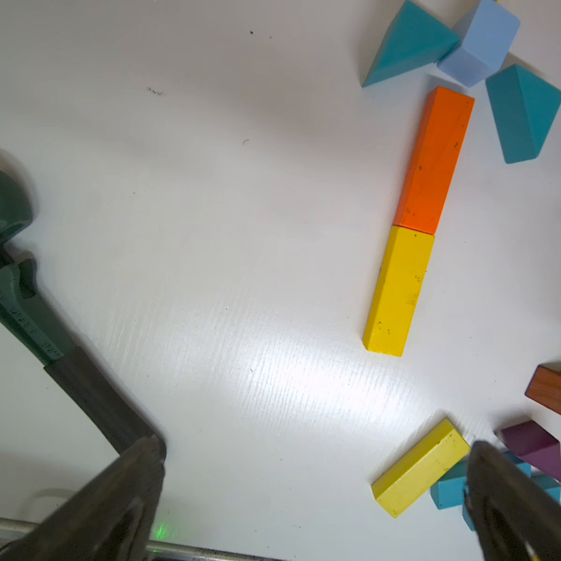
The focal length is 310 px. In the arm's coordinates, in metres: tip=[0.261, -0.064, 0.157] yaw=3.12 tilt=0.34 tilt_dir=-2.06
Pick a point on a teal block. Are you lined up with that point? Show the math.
Teal block: at (419, 39)
Going straight down, the gripper lands at: (283, 316)
Gap right in the picture ≈ 0.080 m
Gap up in the picture ≈ 0.166 m
Picture right, in the arm's axes = (cos(yaw), sin(yaw)) = (cos(3.12), sin(3.12)) = (-1.000, 0.022)
Picture up, in the arm's axes = (-sin(yaw), cos(yaw)) = (-0.022, -1.000)
Move = gap right × picture right + gap up × picture up = 0.080 × (-1.000, 0.022) + 0.166 × (-0.022, -1.000) = (-0.084, -0.164) m
Goal = tip + move = (0.261, -0.064) + (-0.084, -0.164) = (0.177, -0.228) m
Length of the move = √((-0.084)² + (-0.164)²) = 0.184 m
Lined up (within 0.02 m)? 0.184 ≥ 0.02, so no
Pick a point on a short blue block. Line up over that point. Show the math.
Short blue block: at (525, 100)
Going straight down, the gripper lands at: (283, 316)
Gap right in the picture ≈ 0.156 m
Gap up in the picture ≈ 0.138 m
Picture right, in the arm's axes = (cos(yaw), sin(yaw)) = (cos(3.12), sin(3.12)) = (-1.000, 0.022)
Picture up, in the arm's axes = (-sin(yaw), cos(yaw)) = (-0.022, -1.000)
Move = gap right × picture right + gap up × picture up = 0.156 × (-1.000, 0.022) + 0.138 × (-0.022, -1.000) = (-0.159, -0.135) m
Goal = tip + move = (0.261, -0.064) + (-0.159, -0.135) = (0.102, -0.199) m
Length of the move = √((-0.159)² + (-0.135)²) = 0.209 m
Lined up to begin with (within 0.02 m)? 0.209 ≥ 0.02, so no
